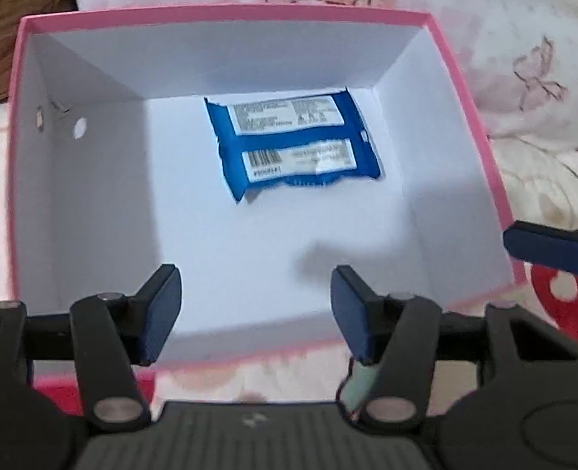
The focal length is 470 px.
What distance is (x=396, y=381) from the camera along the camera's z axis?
73 mm

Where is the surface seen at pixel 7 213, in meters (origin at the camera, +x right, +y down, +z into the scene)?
(-0.133, -0.006, 0.192)

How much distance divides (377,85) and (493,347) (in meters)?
0.346

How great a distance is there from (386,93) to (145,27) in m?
0.215

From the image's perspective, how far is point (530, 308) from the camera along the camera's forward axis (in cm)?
37.6

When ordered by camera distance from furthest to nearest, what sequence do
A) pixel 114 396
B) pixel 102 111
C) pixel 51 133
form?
1. pixel 102 111
2. pixel 51 133
3. pixel 114 396

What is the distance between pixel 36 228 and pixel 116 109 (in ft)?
0.418

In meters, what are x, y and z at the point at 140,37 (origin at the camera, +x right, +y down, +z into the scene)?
(-0.092, -0.121, 0.259)

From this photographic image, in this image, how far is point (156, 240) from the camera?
0.312m

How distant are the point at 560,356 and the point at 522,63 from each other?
349mm

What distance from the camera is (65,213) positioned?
296mm

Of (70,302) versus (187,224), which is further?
(187,224)

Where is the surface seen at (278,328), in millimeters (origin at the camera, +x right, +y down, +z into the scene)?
(-7, 65, 321)

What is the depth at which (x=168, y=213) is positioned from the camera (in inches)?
12.58

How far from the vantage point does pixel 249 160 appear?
318 millimetres

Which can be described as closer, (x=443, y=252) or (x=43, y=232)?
(x=43, y=232)

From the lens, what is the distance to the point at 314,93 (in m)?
0.374

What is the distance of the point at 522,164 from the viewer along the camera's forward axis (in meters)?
0.421

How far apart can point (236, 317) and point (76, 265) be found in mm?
114

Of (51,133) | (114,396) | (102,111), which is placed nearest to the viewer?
(114,396)

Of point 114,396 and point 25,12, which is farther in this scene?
point 25,12

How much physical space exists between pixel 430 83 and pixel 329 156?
9.5cm

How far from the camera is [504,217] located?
10.68 inches
